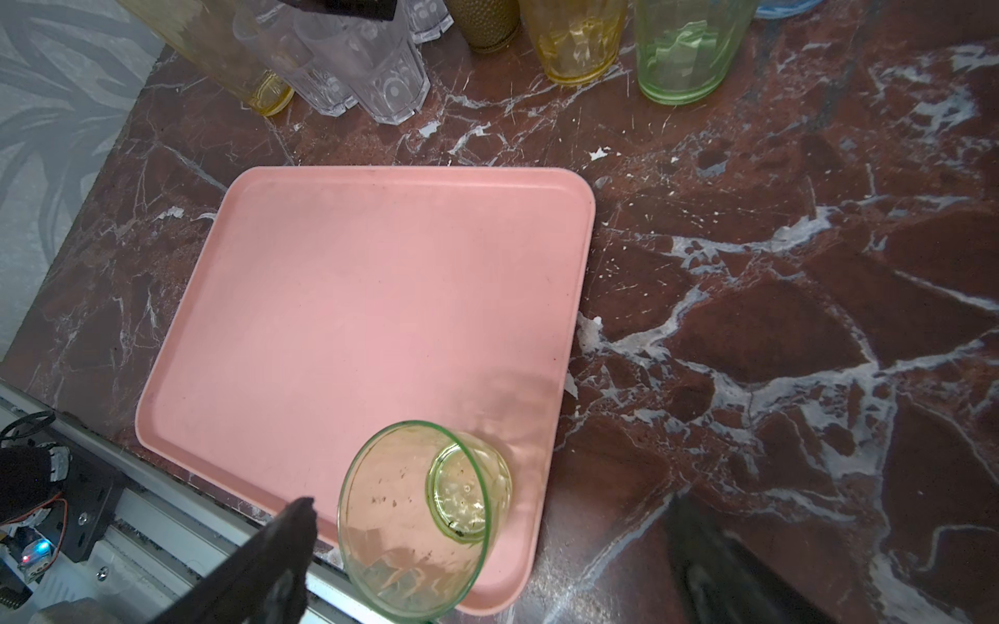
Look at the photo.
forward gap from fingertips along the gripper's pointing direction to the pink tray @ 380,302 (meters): 0.200
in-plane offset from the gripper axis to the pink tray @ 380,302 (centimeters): left by 8.3, down by 3.3
